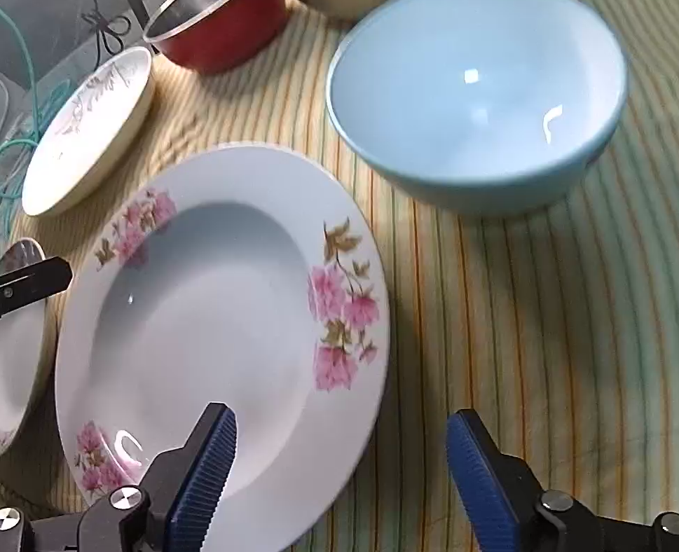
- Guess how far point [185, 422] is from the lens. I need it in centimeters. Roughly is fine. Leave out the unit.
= 19
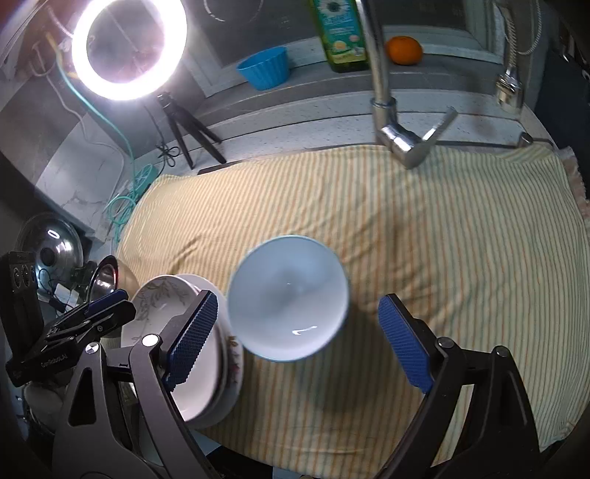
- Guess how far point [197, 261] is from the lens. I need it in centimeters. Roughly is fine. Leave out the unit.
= 30
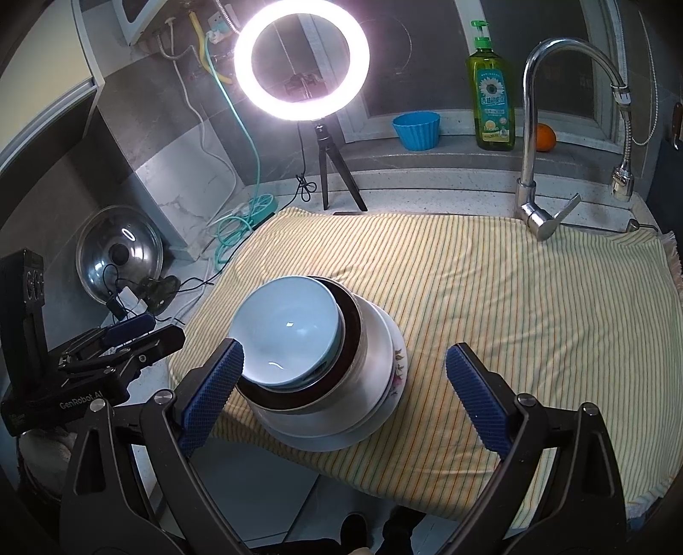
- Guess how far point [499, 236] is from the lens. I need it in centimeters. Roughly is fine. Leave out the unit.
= 36
